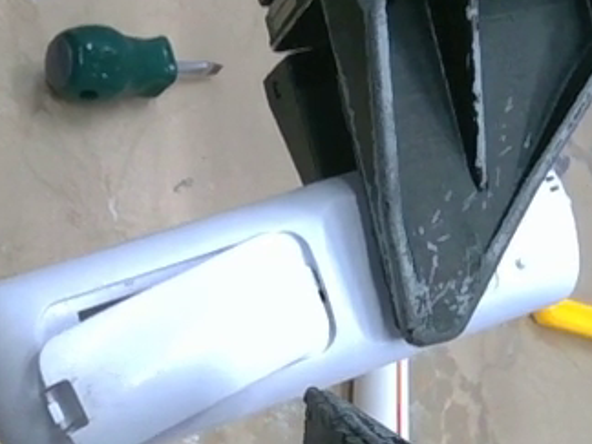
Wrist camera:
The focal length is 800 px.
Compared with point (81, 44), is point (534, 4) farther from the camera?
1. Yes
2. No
2
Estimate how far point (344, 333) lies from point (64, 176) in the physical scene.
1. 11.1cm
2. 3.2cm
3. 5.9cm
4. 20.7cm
4
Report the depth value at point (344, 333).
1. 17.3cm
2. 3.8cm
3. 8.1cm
1
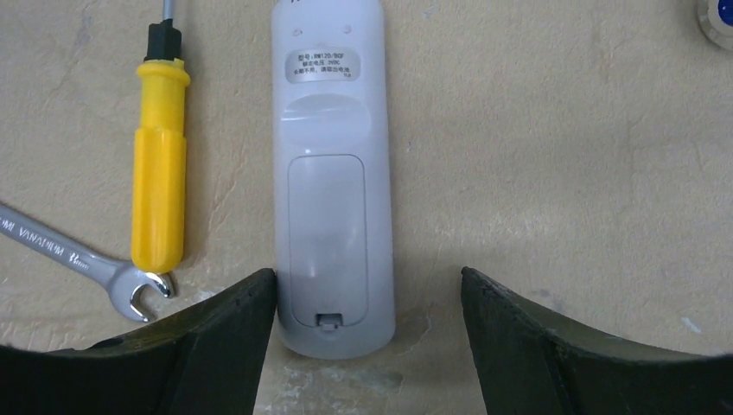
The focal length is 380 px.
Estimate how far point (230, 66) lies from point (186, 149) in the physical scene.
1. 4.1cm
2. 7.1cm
1
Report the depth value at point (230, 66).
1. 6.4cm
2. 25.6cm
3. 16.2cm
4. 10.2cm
3
